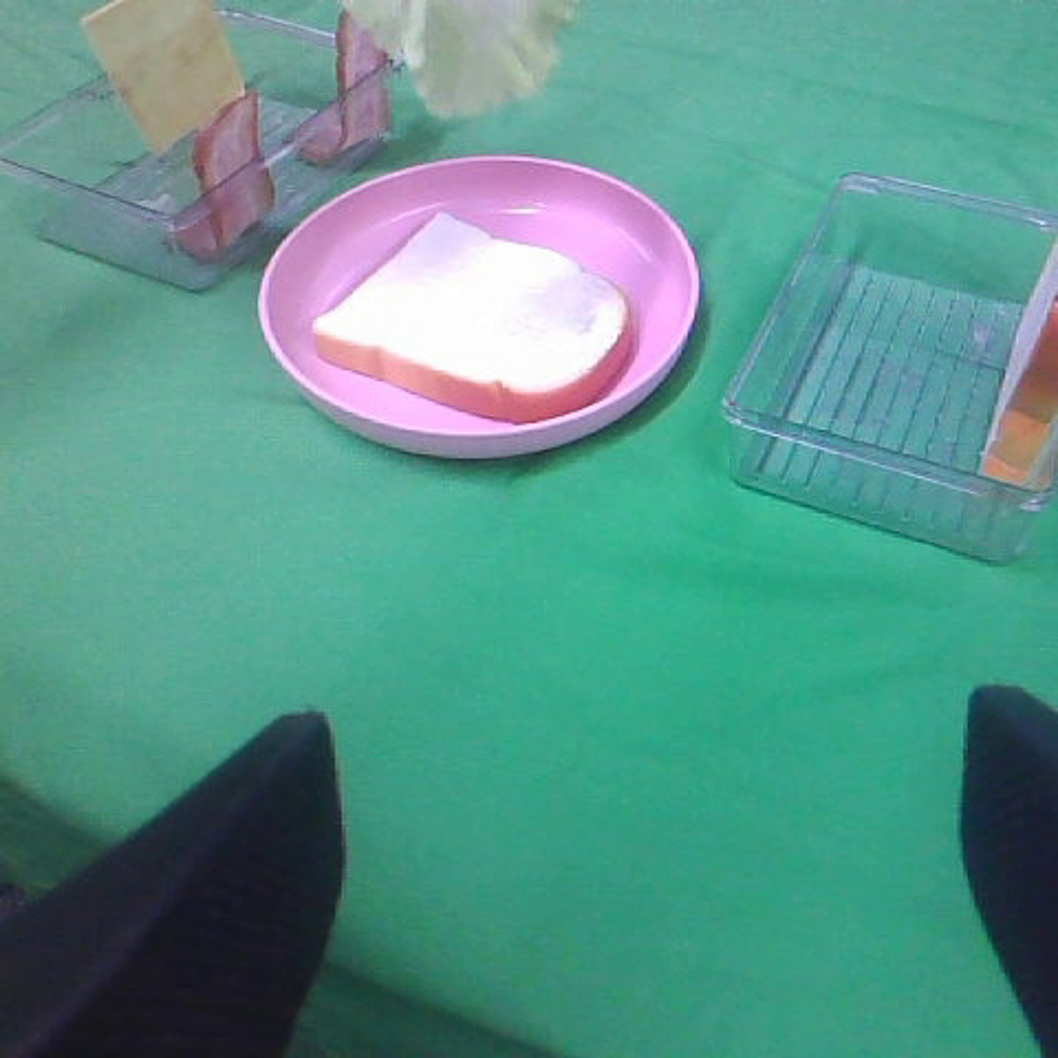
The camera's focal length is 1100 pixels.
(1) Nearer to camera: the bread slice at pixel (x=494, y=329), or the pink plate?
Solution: The bread slice.
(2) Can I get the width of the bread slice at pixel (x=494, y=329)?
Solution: 0.131 metres.
